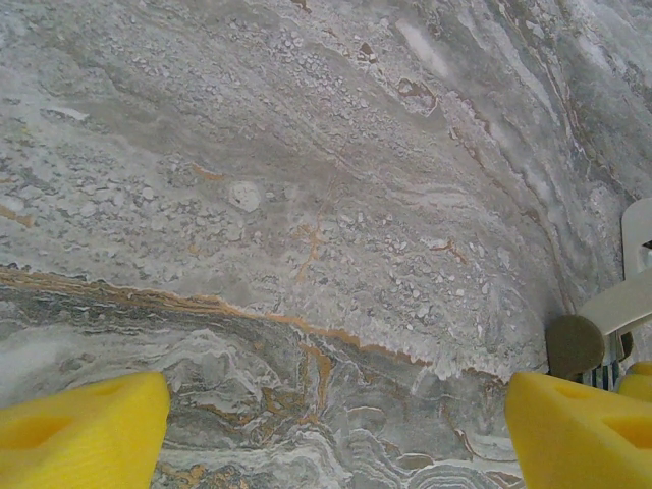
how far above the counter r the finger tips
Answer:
~4.0 cm
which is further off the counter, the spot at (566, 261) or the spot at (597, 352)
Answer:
the spot at (597, 352)
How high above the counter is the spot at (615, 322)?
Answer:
~3.5 cm
